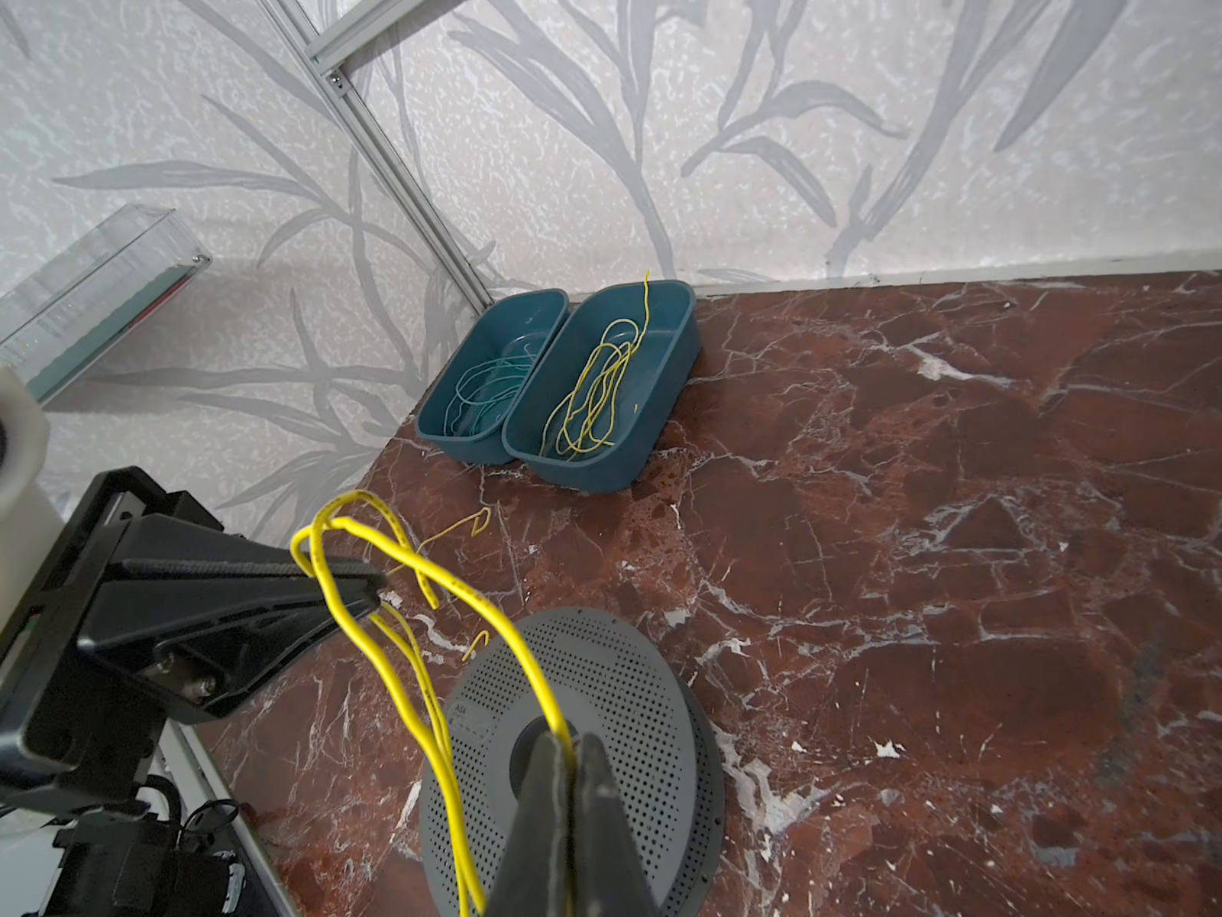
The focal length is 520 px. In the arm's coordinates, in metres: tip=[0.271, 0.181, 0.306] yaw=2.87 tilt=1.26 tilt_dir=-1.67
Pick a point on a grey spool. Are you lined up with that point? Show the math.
Grey spool: at (625, 701)
Going straight down, the gripper lands at: (810, 903)
Gap right in the picture ≈ -0.074 m
Gap up in the picture ≈ 0.095 m
Picture right, in the arm's axes = (cos(yaw), sin(yaw)) = (cos(2.87), sin(2.87)) = (-0.963, 0.268)
Picture up, in the arm's axes = (-sin(yaw), cos(yaw)) = (-0.268, -0.963)
Move = gap right * picture right + gap up * picture up = -0.074 * (-0.963, 0.268) + 0.095 * (-0.268, -0.963) = (0.046, -0.111) m
New position = tip + move = (0.271, 0.181) + (0.046, -0.111) = (0.317, 0.070) m
Length of the move = sqrt(0.046^2 + (-0.111)^2) = 0.120 m
Lined up (within 0.02 m)? 0.120 >= 0.02, so no
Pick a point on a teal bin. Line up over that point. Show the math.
Teal bin: at (599, 472)
Going straight down, the gripper lands at: (810, 903)
Gap right in the picture ≈ -0.087 m
Gap up in the picture ≈ 0.300 m
Picture right, in the arm's axes = (cos(yaw), sin(yaw)) = (cos(2.87), sin(2.87)) = (-0.963, 0.268)
Picture up, in the arm's axes = (-sin(yaw), cos(yaw)) = (-0.268, -0.963)
Move = gap right * picture right + gap up * picture up = -0.087 * (-0.963, 0.268) + 0.300 * (-0.268, -0.963) = (0.003, -0.312) m
New position = tip + move = (0.271, 0.181) + (0.003, -0.312) = (0.274, -0.131) m
Length of the move = sqrt(0.003^2 + (-0.312)^2) = 0.312 m
Lined up before moving (within 0.02 m)? 0.312 >= 0.02, so no
